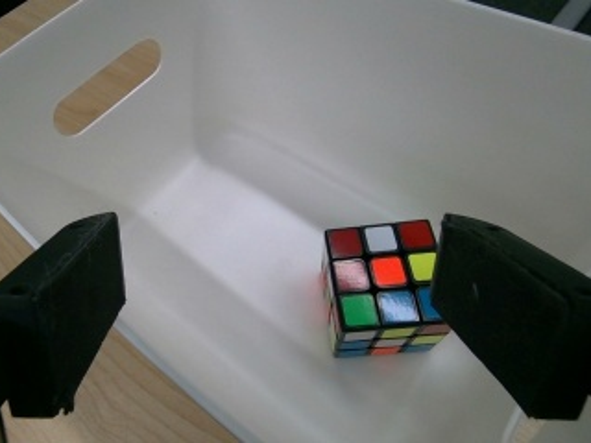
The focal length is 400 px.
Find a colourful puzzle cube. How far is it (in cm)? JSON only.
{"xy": [385, 320], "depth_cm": 19.0}
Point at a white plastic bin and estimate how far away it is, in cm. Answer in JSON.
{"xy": [325, 115], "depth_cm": 26.6}
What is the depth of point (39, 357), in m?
0.068
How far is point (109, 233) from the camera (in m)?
0.091
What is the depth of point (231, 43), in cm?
26.9
